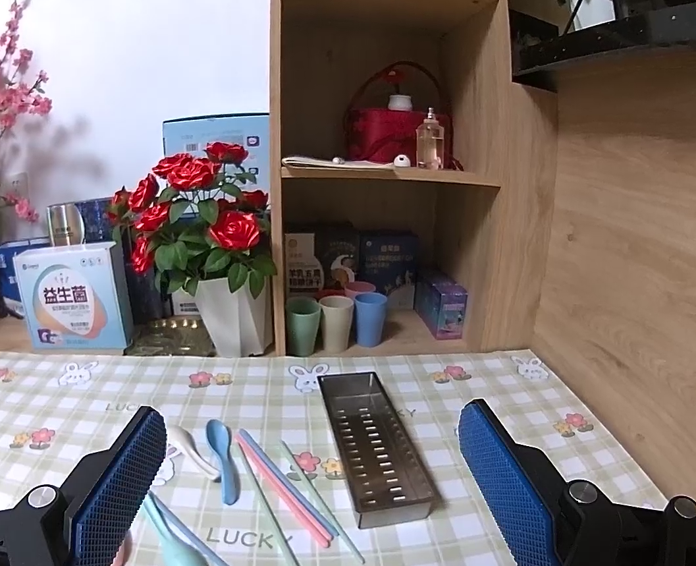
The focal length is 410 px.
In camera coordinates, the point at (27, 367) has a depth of 0.645 metres.
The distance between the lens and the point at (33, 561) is 0.042 metres.
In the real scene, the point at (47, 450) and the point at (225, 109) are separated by 0.876 metres, point to point.
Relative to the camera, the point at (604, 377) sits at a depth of 0.589 metres.
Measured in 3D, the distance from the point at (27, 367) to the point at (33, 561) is 0.866 metres.
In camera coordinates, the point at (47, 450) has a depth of 0.441 metres.
